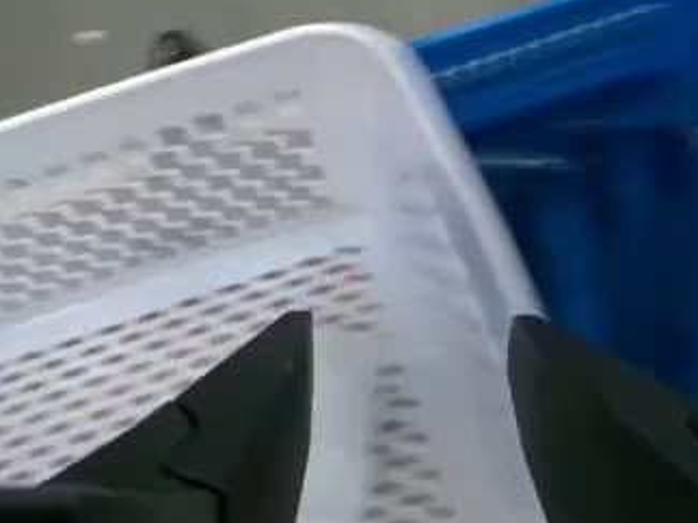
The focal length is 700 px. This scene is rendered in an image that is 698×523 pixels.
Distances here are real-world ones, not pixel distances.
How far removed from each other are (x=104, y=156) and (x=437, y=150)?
3.59 inches

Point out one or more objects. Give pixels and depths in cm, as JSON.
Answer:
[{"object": "blue tray", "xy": [666, 165], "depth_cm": 23.3}, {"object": "white tray", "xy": [42, 251], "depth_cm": 21.3}]

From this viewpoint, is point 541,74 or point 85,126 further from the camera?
point 541,74

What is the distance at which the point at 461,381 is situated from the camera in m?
0.21

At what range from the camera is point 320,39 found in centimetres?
17.2

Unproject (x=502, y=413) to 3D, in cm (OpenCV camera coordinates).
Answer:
(4.6, 4.5, 20.9)

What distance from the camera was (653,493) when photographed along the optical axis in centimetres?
6.5

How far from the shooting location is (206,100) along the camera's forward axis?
0.18 meters

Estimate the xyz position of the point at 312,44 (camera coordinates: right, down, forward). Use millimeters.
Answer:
(-9, -54, 173)

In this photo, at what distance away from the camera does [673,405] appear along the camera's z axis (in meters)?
0.07

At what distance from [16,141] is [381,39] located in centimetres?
9.5

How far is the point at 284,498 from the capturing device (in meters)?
0.08

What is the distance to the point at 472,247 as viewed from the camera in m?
0.15

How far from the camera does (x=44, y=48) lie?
4.772 ft

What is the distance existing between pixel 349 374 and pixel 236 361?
0.13 meters

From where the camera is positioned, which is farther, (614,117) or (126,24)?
(126,24)

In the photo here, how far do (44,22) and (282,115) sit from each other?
152.3 centimetres
